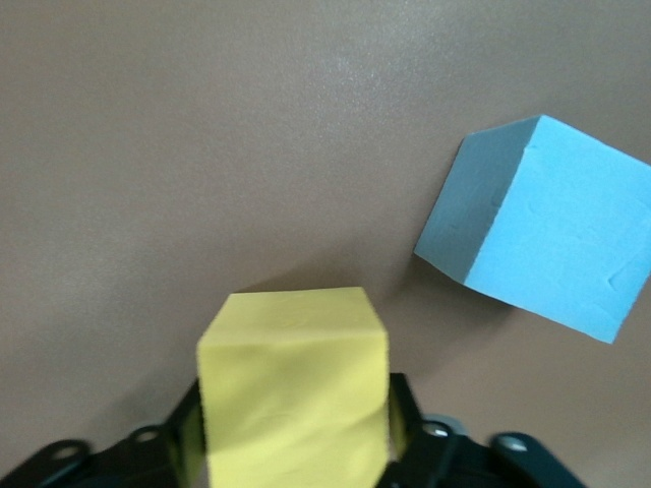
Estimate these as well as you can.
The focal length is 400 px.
**Depth check: which is nearer the camera, the blue block at 549,264 or the surface at 213,175?**
It's the blue block at 549,264.

**Now find how far the blue block at 549,264 is from the surface at 100,318.**
18.9cm or so.

**camera to the yellow block at 295,392 distance pls**
12.7cm or so.

